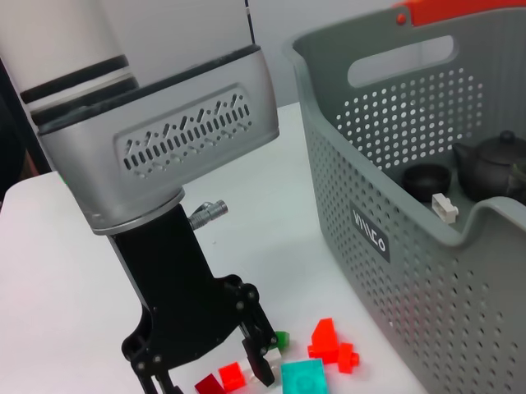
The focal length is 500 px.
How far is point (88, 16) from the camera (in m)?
0.23
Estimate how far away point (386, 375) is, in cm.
36.2
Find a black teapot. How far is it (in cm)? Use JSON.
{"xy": [493, 168], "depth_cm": 47.1}
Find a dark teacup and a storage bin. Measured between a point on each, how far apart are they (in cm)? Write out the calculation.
Dark teacup: at (423, 178), depth ≈ 52.4 cm
Storage bin: at (370, 238), depth ≈ 33.9 cm
Difference in the image plane ≈ 10.5 cm
Depth difference = 52.4 − 33.9 = 18.5 cm
Straight-line distance = √(difference in the image plane² + depth difference²) = √(10.5² + 18.5²) = 21.3 cm
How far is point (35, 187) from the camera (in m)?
0.71
